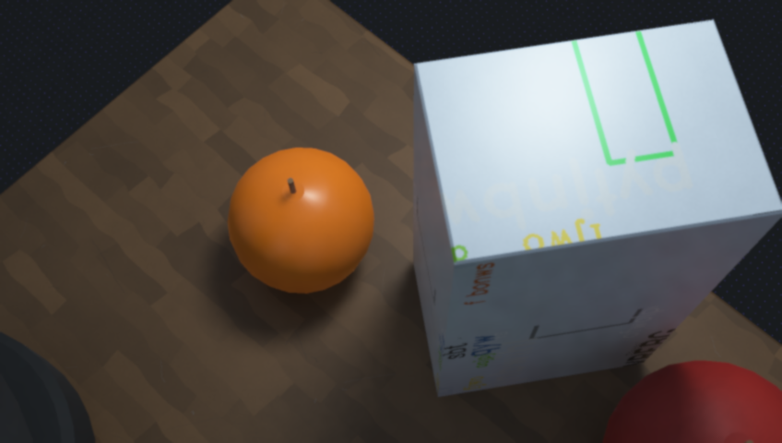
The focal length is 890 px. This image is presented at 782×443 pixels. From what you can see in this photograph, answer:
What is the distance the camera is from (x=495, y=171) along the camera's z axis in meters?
0.253

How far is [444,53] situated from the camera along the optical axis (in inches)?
46.45

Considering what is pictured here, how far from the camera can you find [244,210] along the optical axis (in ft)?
1.227

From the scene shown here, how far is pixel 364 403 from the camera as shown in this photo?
1.292 ft

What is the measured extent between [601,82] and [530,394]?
176 millimetres

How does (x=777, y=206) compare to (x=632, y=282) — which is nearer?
(x=777, y=206)

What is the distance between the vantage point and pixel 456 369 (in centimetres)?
35.3

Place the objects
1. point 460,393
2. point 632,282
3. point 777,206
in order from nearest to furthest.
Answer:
point 777,206 → point 632,282 → point 460,393

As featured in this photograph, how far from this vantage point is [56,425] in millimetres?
358

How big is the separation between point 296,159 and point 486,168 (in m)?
0.144

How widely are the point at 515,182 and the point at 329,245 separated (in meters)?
0.136

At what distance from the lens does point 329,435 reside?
15.31 inches

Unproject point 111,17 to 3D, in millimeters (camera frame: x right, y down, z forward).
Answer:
(-384, -279, 1214)

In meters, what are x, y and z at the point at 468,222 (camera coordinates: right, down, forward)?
(0.021, 0.000, 0.247)

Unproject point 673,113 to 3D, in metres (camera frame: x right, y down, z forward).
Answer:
(0.083, -0.031, 0.259)

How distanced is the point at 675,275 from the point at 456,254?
0.085 metres

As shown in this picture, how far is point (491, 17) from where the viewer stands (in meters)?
1.201

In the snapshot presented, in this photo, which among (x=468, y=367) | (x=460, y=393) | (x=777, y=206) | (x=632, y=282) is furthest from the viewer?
(x=460, y=393)

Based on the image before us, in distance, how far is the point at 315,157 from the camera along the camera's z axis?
38.2 cm

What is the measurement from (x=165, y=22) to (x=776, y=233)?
0.835 m

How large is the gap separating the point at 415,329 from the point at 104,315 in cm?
14.5

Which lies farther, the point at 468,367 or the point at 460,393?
the point at 460,393

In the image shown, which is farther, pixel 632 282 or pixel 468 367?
pixel 468 367
